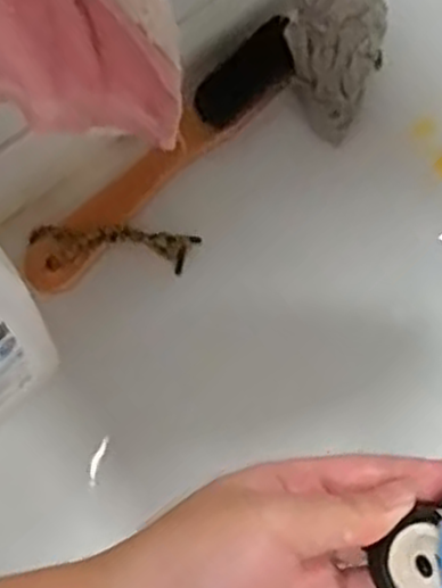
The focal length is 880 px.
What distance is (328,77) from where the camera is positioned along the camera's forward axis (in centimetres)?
54.8

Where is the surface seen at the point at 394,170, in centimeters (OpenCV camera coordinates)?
(10.8, -7.5, 55.8)

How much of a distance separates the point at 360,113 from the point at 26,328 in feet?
0.820

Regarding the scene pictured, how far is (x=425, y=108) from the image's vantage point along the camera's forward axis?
559 mm

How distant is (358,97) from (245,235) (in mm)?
107

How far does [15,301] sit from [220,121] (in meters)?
0.204

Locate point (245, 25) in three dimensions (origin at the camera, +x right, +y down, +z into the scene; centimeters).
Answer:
(1.6, -15.9, 56.5)

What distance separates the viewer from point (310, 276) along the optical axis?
554 millimetres

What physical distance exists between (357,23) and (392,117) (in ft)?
0.190

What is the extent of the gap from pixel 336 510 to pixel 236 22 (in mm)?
381

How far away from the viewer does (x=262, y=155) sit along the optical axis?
55.6cm

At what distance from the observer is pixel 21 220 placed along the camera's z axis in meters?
0.553

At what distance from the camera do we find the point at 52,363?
1.617 ft

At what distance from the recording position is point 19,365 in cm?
45.4

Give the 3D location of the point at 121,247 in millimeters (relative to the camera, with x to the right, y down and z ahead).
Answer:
(-58, -25, 531)

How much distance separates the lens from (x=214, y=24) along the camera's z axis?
54.9 centimetres

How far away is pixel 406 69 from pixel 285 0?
0.087m

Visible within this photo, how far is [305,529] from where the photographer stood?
0.242 metres
